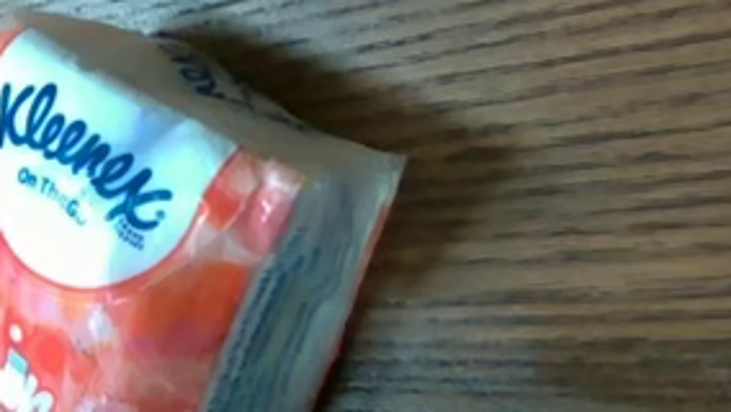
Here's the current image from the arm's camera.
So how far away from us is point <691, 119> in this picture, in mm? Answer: Depth: 100 mm.
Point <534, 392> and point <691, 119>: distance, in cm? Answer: About 4 cm apart.
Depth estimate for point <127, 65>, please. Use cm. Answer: Around 10 cm.
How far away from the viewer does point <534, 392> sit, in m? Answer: It's roughly 0.11 m from the lens.
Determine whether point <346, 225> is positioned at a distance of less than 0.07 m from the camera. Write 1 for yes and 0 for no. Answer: 0
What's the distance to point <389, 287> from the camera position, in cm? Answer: Roughly 12 cm.
